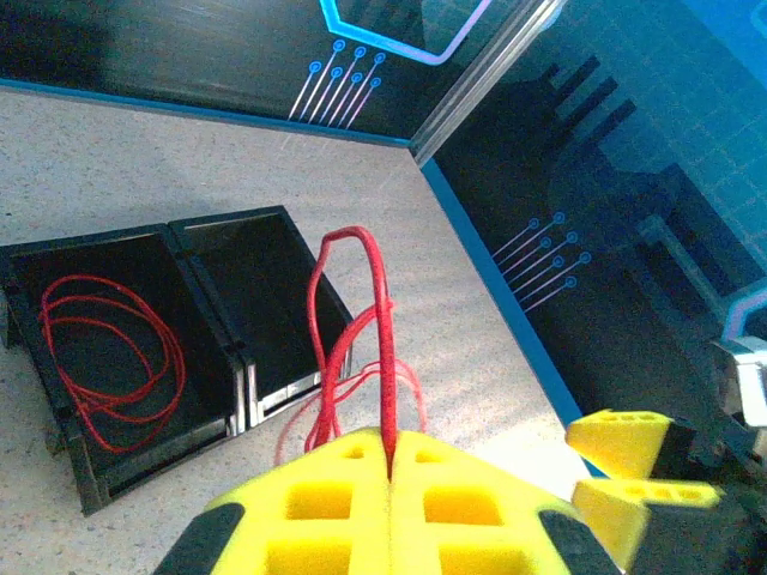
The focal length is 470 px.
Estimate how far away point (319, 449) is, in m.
0.080
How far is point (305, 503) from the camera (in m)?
0.072
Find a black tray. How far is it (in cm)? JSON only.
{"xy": [142, 258], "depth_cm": 38.4}
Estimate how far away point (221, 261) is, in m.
0.479
